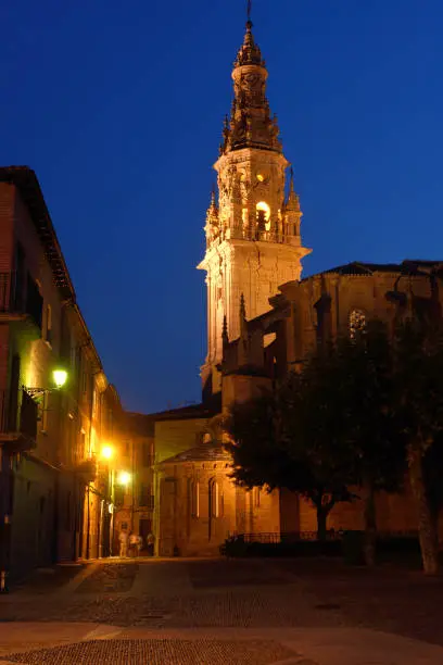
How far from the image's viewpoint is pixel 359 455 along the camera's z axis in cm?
2664

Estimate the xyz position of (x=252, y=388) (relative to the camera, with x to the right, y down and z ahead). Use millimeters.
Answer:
(2195, 3966, 60125)

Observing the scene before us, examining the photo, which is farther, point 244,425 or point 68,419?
point 244,425

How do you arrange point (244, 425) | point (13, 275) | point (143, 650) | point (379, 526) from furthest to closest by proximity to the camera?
point (379, 526), point (244, 425), point (13, 275), point (143, 650)

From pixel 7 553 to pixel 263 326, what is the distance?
4388 cm

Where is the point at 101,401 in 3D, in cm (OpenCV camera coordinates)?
(-771, 443, 5447)

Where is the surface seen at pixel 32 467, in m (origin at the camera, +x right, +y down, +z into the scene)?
(-5.86, 4.18, 26.23)

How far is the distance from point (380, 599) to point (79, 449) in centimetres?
2479

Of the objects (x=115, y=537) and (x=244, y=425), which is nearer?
(x=244, y=425)

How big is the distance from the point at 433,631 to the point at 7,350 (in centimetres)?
1328

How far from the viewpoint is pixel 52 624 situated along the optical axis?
45.7 feet

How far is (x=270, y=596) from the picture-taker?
1850 centimetres

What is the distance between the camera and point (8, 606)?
55.6 ft

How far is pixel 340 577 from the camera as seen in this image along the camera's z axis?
77.7 ft

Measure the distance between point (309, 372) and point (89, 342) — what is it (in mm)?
16765

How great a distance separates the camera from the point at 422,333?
26.8 meters

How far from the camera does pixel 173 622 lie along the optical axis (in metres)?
14.2

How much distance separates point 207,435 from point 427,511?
143 feet

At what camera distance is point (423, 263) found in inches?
2623

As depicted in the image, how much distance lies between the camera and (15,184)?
23.2m

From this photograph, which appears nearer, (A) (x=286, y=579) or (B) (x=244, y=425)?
(A) (x=286, y=579)

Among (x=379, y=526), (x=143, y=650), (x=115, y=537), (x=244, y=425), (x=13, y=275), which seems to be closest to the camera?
(x=143, y=650)

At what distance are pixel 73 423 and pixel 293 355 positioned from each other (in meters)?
25.6
